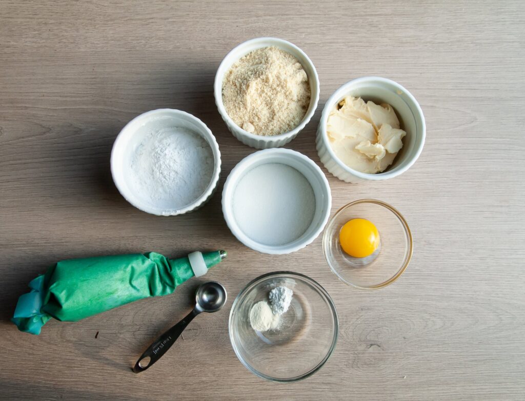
Teleop here, how wide is the white ceramic bowl at (377,96) so I can set the jaws? I need it in inches. Round it. About 3 in
Teleop here, how wide is the fluted white ramekin at (242,52) so I can set the jaws? I need it in inches. Round it. About 3 in
I'm wondering whether the small glass bowl at (292,332) is less wide than 2 in. (yes/no) No
What is the true length of the teal pastry bag at (104,285), not its size in pixels? I need it in inches. Round it. About 7 in
Determine the distance from the teal pastry bag at (104,285) to the fluted white ramekin at (242,52). I need it in inches. Round it. About 9 in
